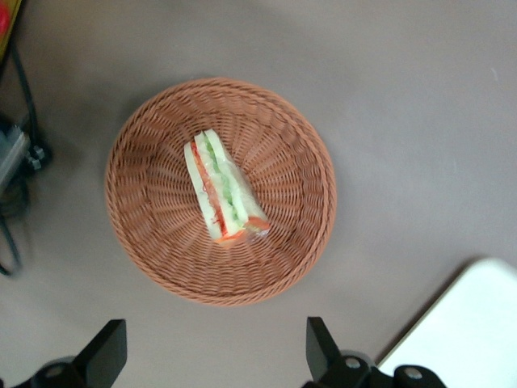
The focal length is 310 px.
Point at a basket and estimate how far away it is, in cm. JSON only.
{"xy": [154, 243], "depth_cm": 44.0}
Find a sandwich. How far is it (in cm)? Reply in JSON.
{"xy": [219, 188], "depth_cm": 34.4}
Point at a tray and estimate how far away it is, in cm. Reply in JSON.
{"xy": [472, 331], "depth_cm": 47.0}
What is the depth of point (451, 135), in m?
0.410
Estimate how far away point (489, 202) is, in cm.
42.7
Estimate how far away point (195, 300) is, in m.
0.427
